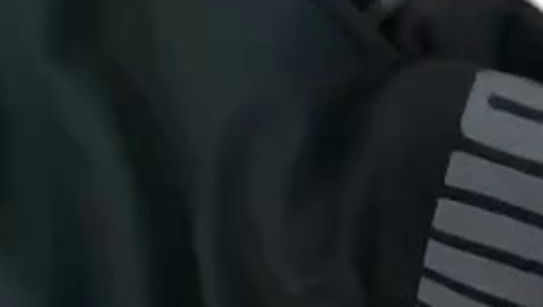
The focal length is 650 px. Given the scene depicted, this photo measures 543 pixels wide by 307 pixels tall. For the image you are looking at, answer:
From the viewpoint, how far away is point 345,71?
0.164 m

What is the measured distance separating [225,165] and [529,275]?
0.091 meters

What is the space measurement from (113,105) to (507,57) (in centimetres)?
11.4

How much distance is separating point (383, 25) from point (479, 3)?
0.084ft

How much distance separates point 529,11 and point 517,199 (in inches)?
2.25

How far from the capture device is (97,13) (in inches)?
8.15

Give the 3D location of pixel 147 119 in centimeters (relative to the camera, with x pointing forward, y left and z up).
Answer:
(19.8, 3.4, 1.0)

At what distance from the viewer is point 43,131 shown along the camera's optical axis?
214 millimetres

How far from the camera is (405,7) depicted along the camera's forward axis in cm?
16.2

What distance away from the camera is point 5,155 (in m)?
0.221

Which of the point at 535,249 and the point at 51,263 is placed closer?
the point at 535,249

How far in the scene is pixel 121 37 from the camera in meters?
0.203

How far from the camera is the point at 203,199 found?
185 mm

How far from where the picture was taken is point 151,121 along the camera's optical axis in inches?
7.76

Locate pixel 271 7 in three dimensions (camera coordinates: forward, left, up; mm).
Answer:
(175, -1, 38)

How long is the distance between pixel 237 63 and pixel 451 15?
0.191 ft

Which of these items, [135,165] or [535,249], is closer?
[535,249]

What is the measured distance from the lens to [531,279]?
11.2 cm

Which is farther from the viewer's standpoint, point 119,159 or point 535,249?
point 119,159

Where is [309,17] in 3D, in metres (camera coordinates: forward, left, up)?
(0.170, -0.010, 0.035)

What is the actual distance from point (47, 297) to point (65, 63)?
70 millimetres
